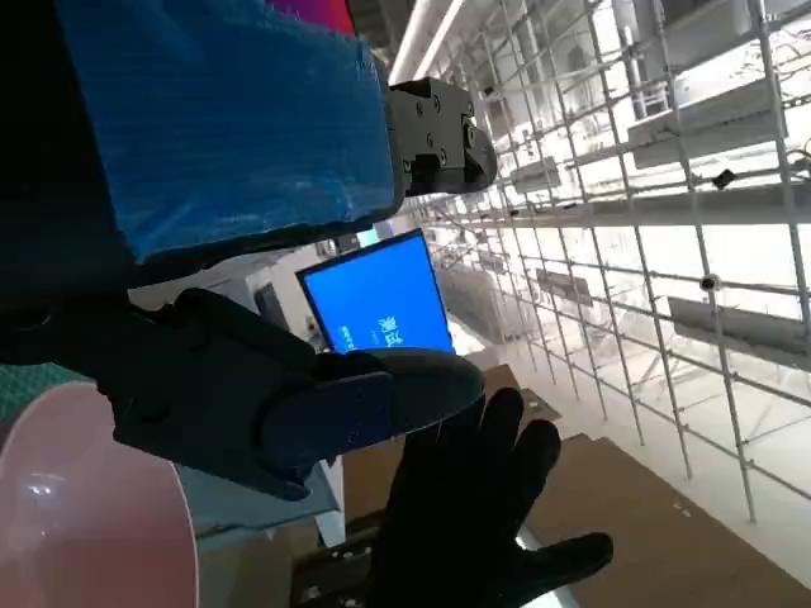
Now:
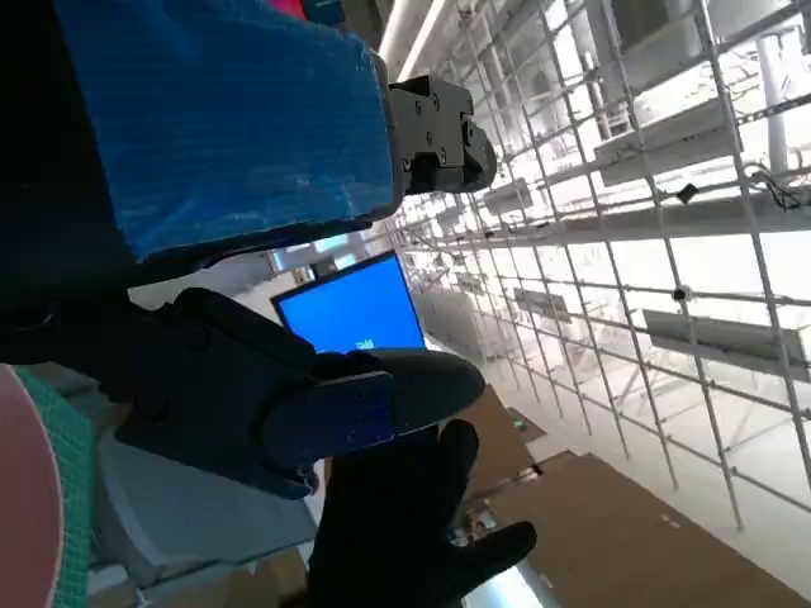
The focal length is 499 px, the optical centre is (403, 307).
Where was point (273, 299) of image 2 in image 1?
[298, 273]
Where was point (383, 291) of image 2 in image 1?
[407, 271]
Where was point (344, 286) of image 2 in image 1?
[367, 264]
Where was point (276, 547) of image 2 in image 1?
[294, 516]
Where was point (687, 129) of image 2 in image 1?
[728, 112]
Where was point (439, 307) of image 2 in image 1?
[459, 284]
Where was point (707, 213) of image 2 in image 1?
[744, 200]
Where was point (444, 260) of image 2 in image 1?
[466, 237]
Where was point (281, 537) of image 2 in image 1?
[300, 507]
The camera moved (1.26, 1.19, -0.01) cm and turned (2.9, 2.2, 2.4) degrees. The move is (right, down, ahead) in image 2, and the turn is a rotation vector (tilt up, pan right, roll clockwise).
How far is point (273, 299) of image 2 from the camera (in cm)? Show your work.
Same point in image 1: (298, 273)
Lens distortion: small
With the camera's turn undone = (298, 273) rotated by (-2.9, -2.2, -2.4) degrees = (277, 303)
Shift in x = 277 - 273 = 4 px, too small to triangulate
Depth ≈ 130.0 cm
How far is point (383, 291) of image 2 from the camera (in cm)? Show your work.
Same point in image 1: (407, 271)
Lens distortion: small
With the camera's turn undone = (407, 271) rotated by (-2.9, -2.2, -2.4) degrees = (387, 297)
Shift in y = 297 - 291 = 6 px, too small to triangulate
Depth ≈ 137.4 cm
